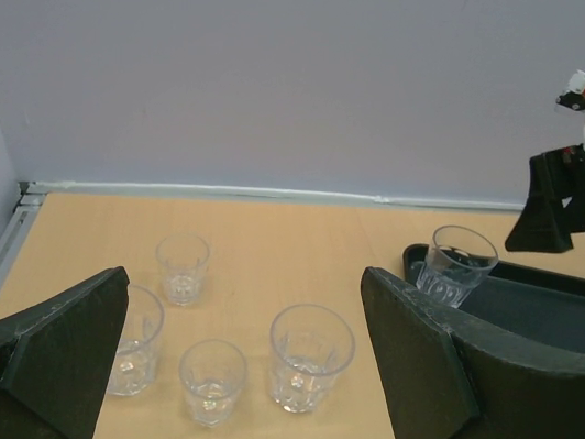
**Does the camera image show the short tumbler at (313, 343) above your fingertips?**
No.

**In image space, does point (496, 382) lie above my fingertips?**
No.

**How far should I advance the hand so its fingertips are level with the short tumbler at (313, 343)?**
11.4 cm forward.

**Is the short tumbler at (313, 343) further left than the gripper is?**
no

